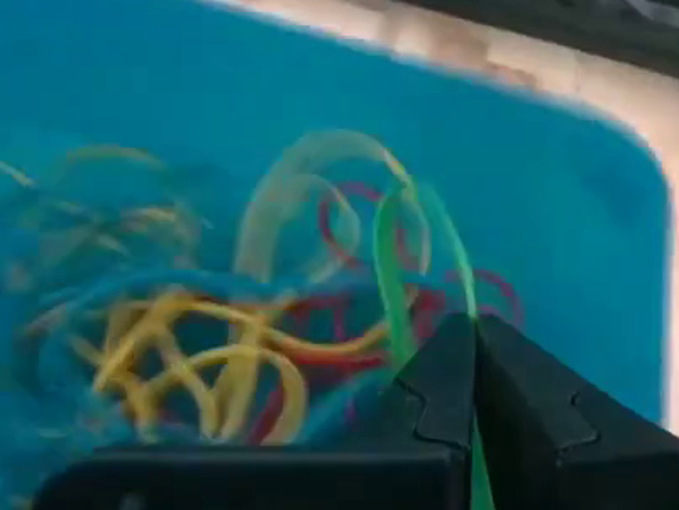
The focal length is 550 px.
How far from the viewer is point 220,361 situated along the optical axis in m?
0.145

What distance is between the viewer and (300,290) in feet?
0.512

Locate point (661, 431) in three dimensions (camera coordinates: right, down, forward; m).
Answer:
(0.037, 0.021, 0.060)

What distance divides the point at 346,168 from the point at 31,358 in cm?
9.4

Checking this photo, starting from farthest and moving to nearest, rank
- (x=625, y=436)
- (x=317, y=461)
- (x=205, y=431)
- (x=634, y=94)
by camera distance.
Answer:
(x=634, y=94), (x=205, y=431), (x=625, y=436), (x=317, y=461)

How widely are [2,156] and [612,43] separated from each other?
0.267 meters

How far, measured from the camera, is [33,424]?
14.1 cm

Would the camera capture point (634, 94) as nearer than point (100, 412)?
No

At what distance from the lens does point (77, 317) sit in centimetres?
15.5

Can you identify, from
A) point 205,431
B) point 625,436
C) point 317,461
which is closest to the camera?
point 317,461

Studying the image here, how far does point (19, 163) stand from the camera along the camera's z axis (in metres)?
0.173

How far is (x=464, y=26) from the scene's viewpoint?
272 millimetres

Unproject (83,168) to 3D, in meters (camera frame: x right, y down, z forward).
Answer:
(-0.074, -0.026, 0.174)

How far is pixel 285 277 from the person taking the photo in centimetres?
15.8

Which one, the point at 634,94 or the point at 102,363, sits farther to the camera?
the point at 634,94

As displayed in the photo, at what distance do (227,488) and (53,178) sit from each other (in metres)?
0.158

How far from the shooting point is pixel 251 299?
155 mm

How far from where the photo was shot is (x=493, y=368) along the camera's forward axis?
8.2 cm

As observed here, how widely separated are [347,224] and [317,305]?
0.086 ft

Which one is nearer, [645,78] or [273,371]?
[273,371]

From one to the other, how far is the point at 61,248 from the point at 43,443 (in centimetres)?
5.3

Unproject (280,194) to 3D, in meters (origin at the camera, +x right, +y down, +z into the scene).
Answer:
(-0.017, -0.018, 0.168)

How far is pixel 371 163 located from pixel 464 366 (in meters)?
0.093
